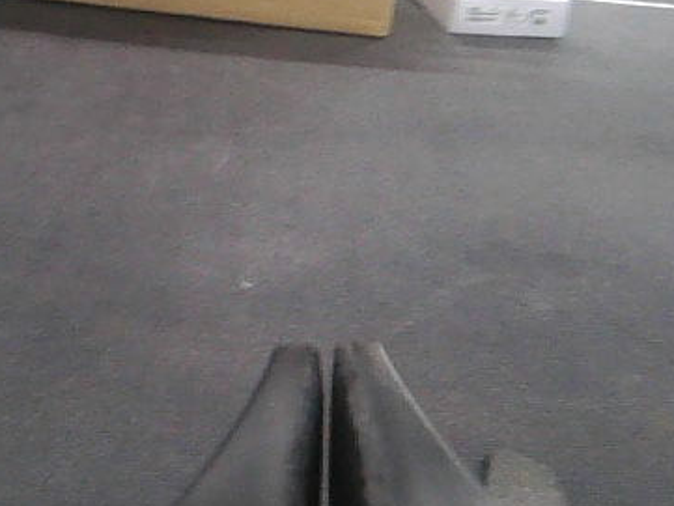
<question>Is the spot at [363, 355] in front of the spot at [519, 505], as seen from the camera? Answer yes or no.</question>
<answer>yes</answer>
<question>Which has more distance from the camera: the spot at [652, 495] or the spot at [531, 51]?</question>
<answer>the spot at [531, 51]</answer>
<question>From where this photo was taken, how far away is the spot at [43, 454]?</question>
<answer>36.3cm</answer>
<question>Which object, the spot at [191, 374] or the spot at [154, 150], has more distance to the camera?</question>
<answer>the spot at [154, 150]</answer>
